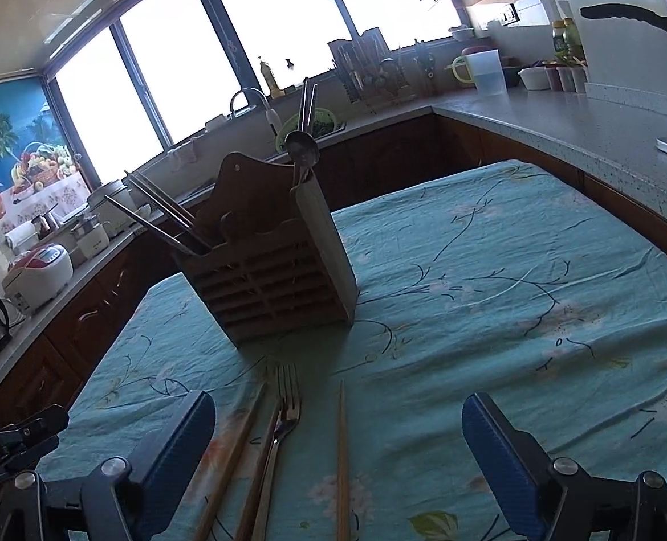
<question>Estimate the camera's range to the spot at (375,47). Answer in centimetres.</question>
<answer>It's 140.8 centimetres away.</answer>
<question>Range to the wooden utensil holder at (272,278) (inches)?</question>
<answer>Roughly 12.8 inches from the viewpoint.</answer>
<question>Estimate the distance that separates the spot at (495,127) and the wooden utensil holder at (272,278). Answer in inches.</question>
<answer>Looks like 23.9 inches.</answer>
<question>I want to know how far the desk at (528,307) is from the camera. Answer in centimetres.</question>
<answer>Somewhere near 25.9 centimetres.</answer>
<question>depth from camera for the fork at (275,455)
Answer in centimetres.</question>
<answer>I'd say 22.9 centimetres.</answer>
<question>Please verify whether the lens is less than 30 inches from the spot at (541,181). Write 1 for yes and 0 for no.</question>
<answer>1</answer>
